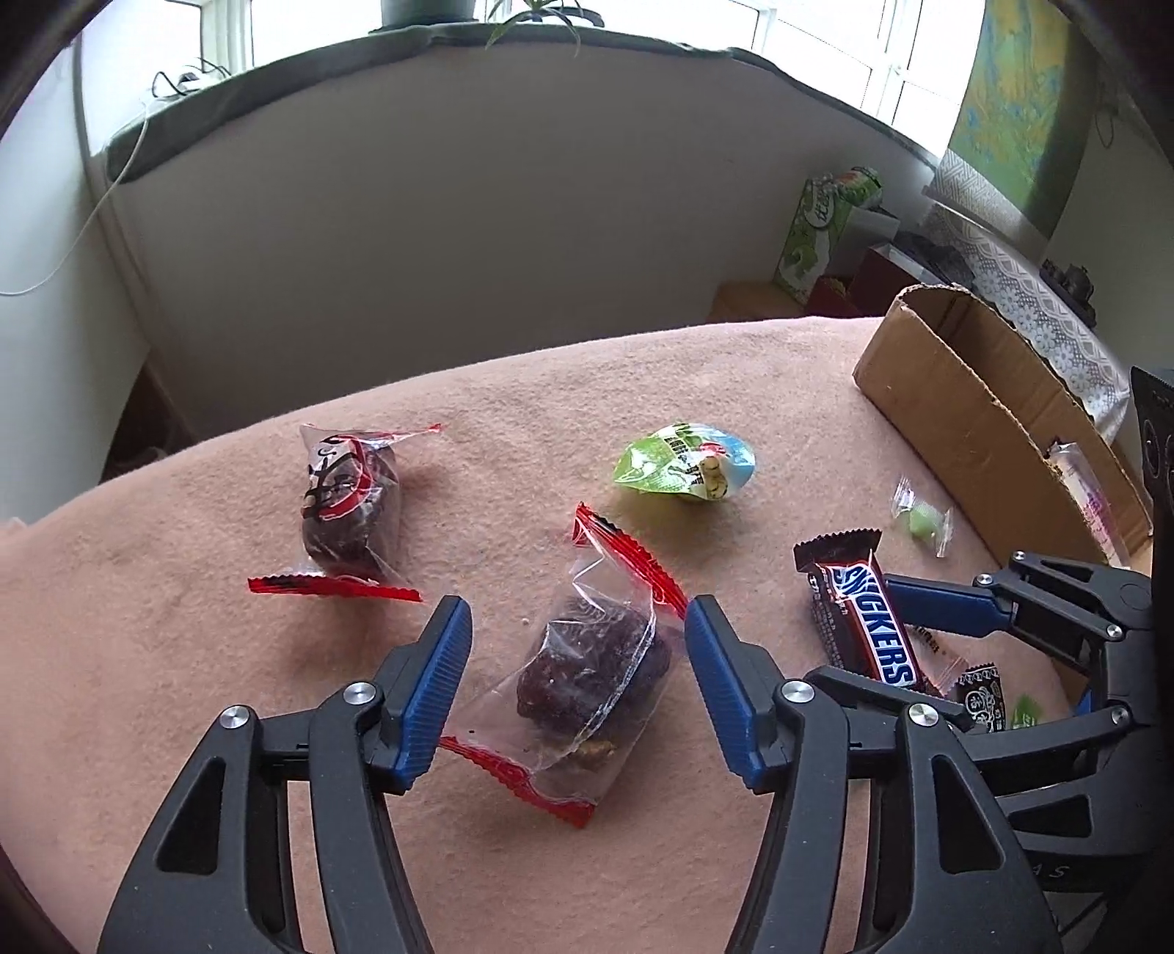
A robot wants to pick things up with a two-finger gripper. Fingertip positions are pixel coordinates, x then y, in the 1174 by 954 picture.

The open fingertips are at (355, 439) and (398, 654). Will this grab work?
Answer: Yes

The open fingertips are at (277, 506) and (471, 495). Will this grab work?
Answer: Yes

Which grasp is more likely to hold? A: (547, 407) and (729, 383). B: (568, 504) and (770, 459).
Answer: B

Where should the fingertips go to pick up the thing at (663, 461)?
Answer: [[670, 413], [686, 542]]

